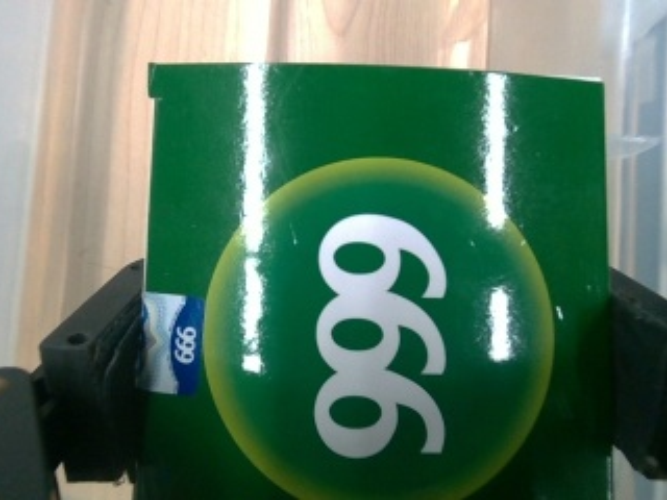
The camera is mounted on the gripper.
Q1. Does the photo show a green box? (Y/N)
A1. Y

